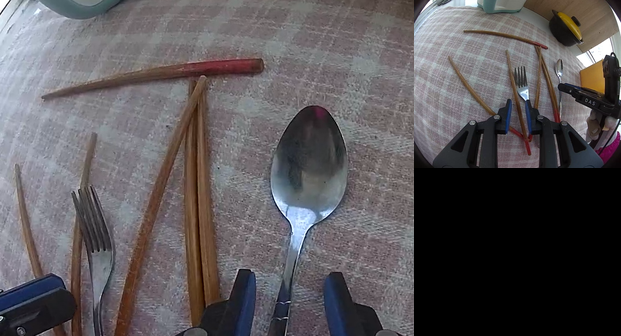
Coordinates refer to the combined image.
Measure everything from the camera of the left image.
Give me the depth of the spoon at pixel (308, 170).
~12.5 cm
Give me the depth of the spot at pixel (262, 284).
~12.6 cm
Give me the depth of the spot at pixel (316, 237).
~12.2 cm
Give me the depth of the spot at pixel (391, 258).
~10.4 cm
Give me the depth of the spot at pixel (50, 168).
~22.5 cm
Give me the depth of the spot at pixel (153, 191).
~16.6 cm
